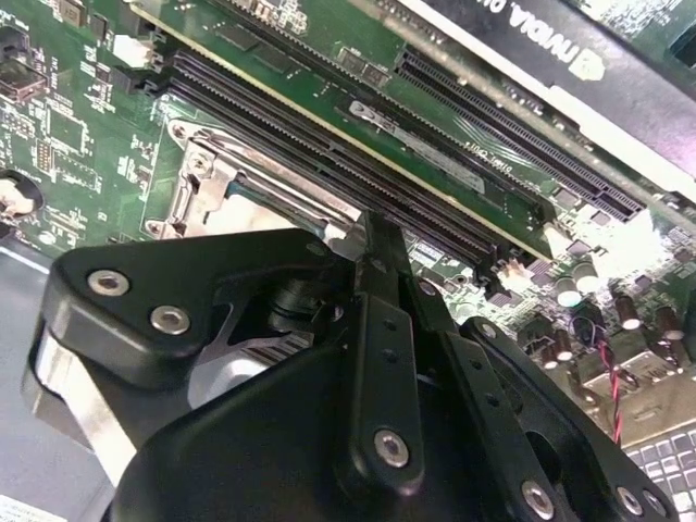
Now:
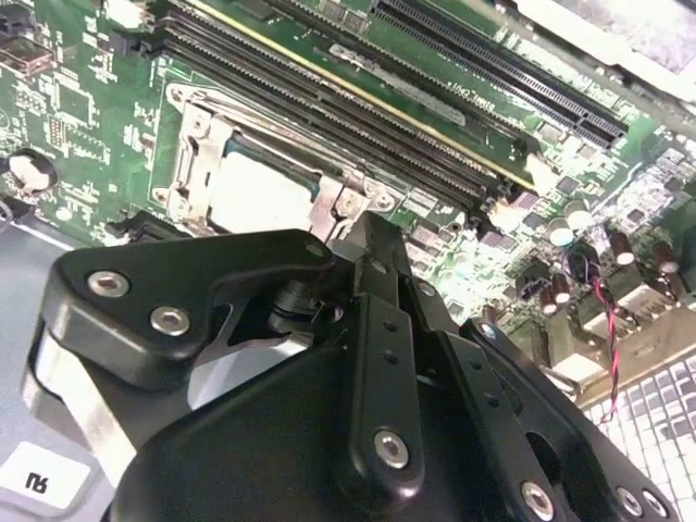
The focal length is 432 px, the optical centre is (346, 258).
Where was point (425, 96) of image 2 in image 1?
[445, 159]
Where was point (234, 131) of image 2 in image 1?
[238, 173]
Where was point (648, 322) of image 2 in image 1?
[649, 385]
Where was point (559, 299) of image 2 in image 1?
[561, 357]
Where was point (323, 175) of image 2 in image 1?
[329, 222]
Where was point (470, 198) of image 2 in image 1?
[479, 255]
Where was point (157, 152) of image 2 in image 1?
[153, 185]
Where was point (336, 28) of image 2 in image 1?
[354, 80]
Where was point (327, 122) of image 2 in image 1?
[338, 171]
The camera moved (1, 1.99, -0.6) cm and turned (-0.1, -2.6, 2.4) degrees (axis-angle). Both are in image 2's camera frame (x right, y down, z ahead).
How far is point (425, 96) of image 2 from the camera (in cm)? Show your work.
Same point in image 1: (445, 159)
Lens distortion: small
With the camera's turn undone = (445, 159) rotated by (0.1, 2.6, -2.4) degrees = (462, 153)
Shift in y = 153 - 96 = 57 px
Pixels from centre = 153 - 258 = -105 px
Depth = (focal length · move down - pixels from centre · move ahead) / shift = (432 · 1.99 - (-105) · (-0.6)) / 57 = (859.68 - 63) / 57 = 796.68 / 57 = 14.0 cm
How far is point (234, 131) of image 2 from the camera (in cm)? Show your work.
Same point in image 1: (238, 173)
Lens distortion: small
With the camera's turn undone = (238, 173) rotated by (0.1, 2.6, -2.4) degrees = (255, 177)
Shift in y = 177 - 131 = 46 px
Pixels from centre = 177 - 258 = -81 px
Depth = (focal length · move down - pixels from centre · move ahead) / shift = (432 · 1.99 - (-81) · (-0.6)) / 46 = (859.68 - 48.6) / 46 = 811.08 / 46 = 17.6 cm
